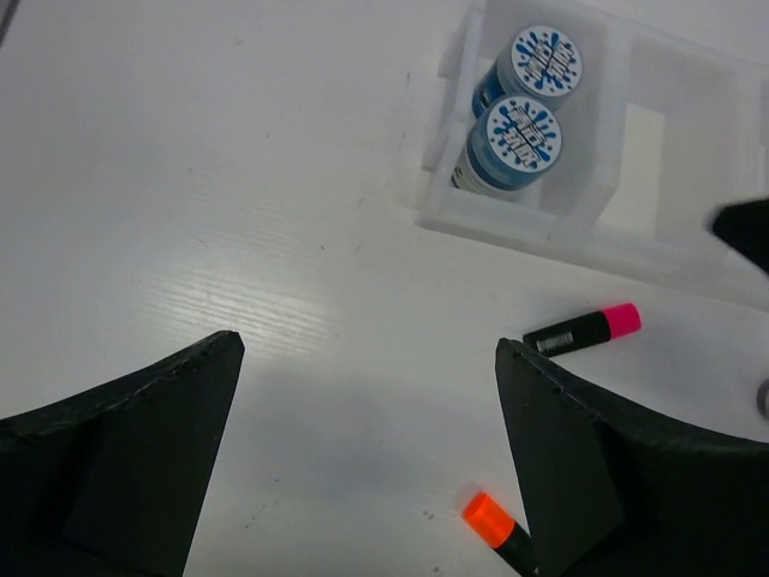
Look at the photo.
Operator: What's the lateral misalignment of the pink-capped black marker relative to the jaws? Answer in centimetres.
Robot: 18.9 centimetres to the right
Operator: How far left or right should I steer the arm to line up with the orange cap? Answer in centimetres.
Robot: 8.1 centimetres to the right
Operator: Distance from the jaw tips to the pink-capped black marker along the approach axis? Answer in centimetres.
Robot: ~14.9 centimetres
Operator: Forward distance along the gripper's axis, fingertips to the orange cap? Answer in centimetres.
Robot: ~1.3 centimetres
